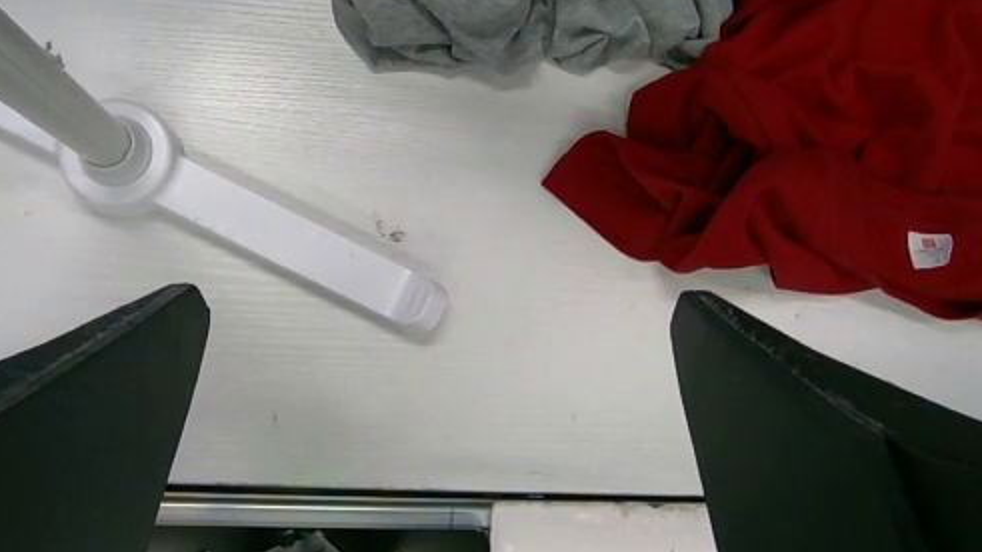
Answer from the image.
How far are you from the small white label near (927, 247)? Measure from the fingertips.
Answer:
Roughly 40.8 centimeters
